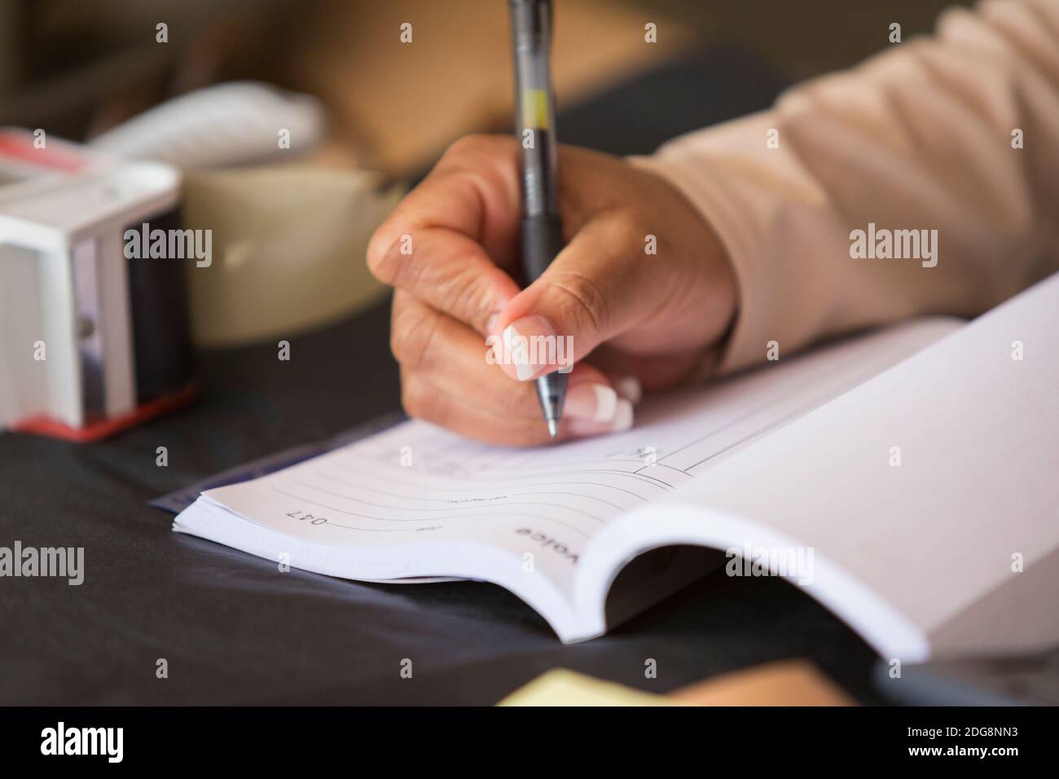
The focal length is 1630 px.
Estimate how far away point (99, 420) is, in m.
0.574
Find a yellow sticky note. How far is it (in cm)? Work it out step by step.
Position in the image: (579, 691)
Opposite edges: (497, 704), (677, 704)
Span in the image = 677 − 497 = 180 px
True span ≈ 4.5 cm
Depth = focal length × true span ÷ span in the image = 1630 × 4.5 ÷ 180 = 40.8 cm
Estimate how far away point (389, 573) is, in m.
0.460
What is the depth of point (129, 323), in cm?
57.4
